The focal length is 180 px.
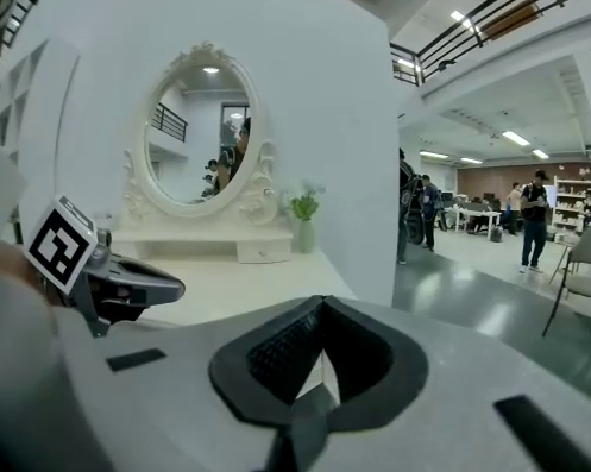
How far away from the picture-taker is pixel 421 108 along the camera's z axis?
6.689ft

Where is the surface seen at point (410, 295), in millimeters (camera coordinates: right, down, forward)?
(1152, 648, 1586)

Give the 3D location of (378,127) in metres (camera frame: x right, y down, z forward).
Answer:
(0.372, -0.490, 0.661)

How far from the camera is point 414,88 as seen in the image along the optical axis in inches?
77.56

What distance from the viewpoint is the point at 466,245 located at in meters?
2.736

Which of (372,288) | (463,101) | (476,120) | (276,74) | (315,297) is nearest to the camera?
(315,297)

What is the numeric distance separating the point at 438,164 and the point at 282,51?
4970 millimetres

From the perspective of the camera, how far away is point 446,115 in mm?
1997

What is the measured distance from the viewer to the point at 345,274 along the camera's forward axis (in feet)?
2.655

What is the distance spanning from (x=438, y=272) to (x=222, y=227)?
2.547 meters

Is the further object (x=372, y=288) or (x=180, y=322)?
(x=372, y=288)

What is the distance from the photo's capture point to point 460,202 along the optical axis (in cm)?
362.9

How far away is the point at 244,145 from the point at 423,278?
2.320 m

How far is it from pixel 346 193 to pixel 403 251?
7.081ft

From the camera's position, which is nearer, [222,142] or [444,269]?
[222,142]

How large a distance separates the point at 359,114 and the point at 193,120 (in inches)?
28.08

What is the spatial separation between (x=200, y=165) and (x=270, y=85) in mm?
429

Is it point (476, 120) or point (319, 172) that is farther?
point (476, 120)

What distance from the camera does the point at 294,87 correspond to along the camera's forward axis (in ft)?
1.890

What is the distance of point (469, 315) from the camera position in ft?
3.632

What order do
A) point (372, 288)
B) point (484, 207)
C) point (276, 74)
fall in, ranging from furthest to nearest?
point (484, 207), point (372, 288), point (276, 74)

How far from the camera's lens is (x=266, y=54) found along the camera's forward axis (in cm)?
52.0

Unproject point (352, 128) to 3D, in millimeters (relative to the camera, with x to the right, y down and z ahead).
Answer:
(237, -456, 650)
